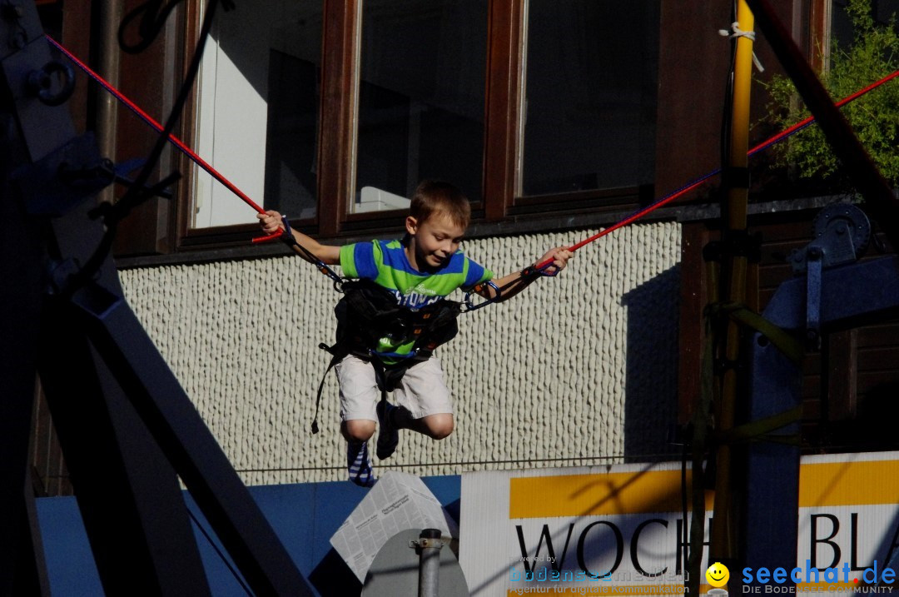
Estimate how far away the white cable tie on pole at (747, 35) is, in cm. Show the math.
Opposite edges: (719, 29), (763, 72)
Actual size ≈ 19.1 cm
Size in the image = √((763 − 719)² + (72 − 29)²) = 62 px
Focal length ≈ 2830 px
Depth = focal length × actual size ÷ size in the image = 2830 × 19.1 ÷ 62 = 871.8 cm
